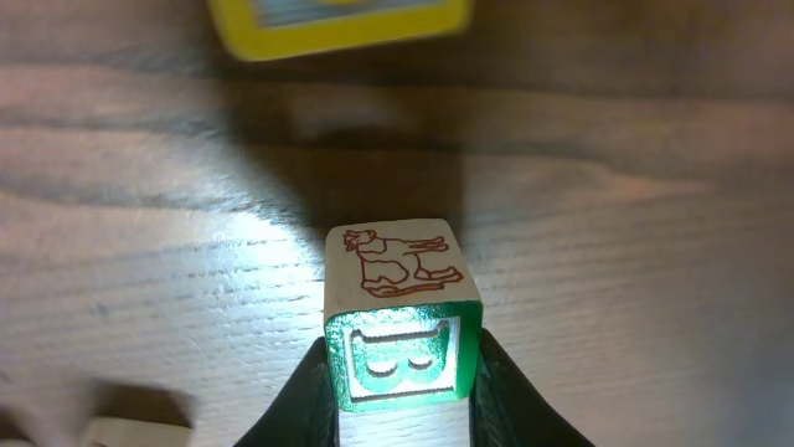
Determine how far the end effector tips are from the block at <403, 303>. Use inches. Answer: Roughly 1.0 inches.
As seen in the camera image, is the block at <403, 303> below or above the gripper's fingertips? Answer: Above.
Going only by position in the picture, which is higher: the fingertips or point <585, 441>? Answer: The fingertips.
